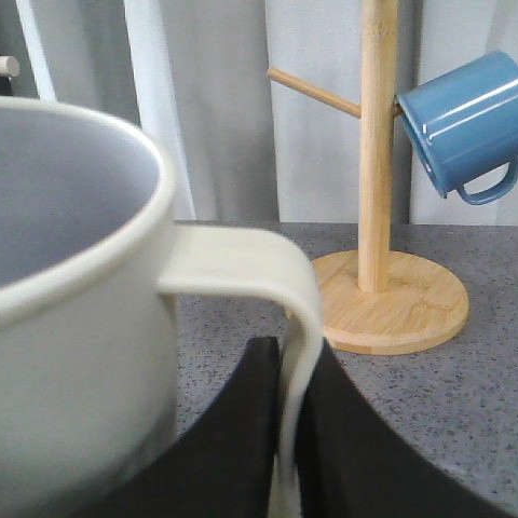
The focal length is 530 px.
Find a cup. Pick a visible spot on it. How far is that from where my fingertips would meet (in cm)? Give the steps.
Where the fingertips would meet: pixel (299, 392), depth ≈ 11.7 cm
Cup: pixel (473, 119), depth ≈ 31.4 cm
Ahead = object depth - fingertip depth = 31.4 - 11.7 = 19.7 cm
Right of the fingertips ≈ 10.7 cm
Down from the fingertips ≈ -10.7 cm
Total distance = √(ahead² + right² + down²) = √(19.7² + 10.7² + (-10.7)²) = 24.8 cm
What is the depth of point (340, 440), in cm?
7.2
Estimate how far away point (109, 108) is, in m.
0.557
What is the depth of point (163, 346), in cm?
8.6
